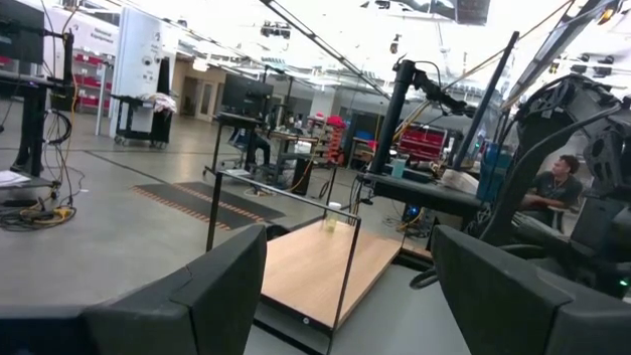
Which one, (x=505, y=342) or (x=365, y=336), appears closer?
(x=505, y=342)

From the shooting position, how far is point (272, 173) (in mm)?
3780

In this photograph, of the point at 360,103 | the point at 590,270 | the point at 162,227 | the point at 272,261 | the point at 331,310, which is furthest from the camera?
the point at 360,103

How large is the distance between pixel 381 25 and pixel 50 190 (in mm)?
3936

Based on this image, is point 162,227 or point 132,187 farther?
point 132,187

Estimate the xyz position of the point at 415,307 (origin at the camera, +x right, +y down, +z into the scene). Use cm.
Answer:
(18.7, 24.3, 60.2)

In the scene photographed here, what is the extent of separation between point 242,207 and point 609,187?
268.3cm

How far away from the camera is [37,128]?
7.712 ft

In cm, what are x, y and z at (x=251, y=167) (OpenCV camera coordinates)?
(-73.5, -11.5, 375.5)

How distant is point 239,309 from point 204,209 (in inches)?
108.41

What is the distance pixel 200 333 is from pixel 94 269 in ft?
6.694

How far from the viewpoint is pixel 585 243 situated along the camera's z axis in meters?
0.314

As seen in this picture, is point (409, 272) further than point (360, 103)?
No

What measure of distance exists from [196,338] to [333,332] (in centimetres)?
40.8

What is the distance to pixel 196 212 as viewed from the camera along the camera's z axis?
2584mm

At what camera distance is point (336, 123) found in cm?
415.8

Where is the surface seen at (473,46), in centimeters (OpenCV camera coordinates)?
(198.1, -163.9, 404.4)

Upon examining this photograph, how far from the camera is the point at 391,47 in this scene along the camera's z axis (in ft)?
13.859

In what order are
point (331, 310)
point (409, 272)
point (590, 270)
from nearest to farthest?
point (590, 270), point (331, 310), point (409, 272)

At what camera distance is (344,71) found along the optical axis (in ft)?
14.682

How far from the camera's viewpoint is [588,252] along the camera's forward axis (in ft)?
1.009

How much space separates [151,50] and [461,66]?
153.33 inches

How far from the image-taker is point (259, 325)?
0.470 m
